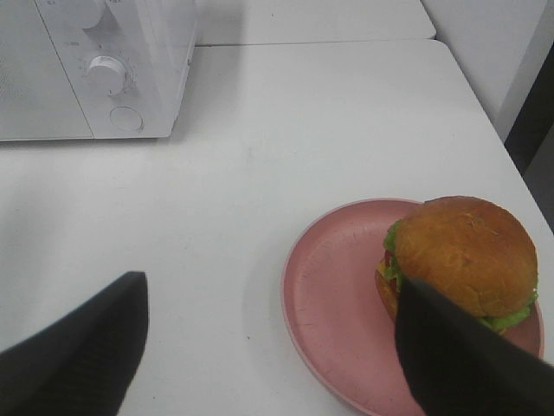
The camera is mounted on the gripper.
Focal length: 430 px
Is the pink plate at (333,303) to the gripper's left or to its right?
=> right
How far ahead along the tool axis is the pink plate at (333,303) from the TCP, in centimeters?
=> 21.7 centimeters
